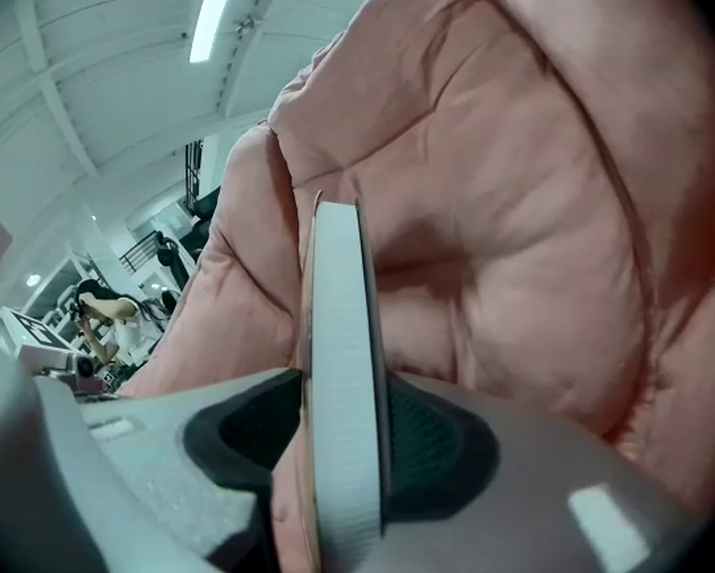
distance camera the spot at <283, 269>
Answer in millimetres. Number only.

278

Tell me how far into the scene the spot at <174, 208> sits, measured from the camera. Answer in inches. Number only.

148.2

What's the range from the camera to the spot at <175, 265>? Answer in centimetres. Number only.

96.6

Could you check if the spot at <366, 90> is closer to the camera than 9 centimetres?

no

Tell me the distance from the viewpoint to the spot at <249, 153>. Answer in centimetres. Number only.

27.1

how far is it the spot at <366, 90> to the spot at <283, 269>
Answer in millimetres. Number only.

244

